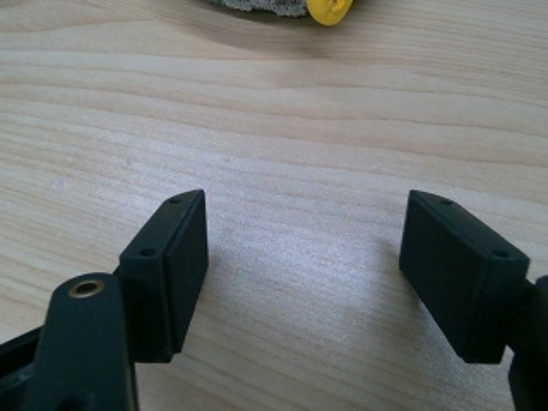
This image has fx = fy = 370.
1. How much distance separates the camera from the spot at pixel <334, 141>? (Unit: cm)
13 cm
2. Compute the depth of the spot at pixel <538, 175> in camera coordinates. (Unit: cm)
12 cm
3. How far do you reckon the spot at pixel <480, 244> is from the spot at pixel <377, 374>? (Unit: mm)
46 mm
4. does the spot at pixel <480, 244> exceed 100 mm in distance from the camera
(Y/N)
N
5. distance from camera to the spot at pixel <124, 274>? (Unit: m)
0.07 m
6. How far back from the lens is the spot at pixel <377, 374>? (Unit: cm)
9 cm
